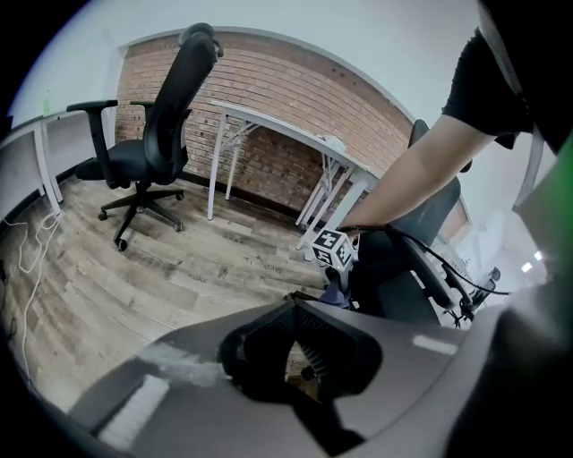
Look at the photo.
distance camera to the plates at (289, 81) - no plates visible
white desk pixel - (287, 131)
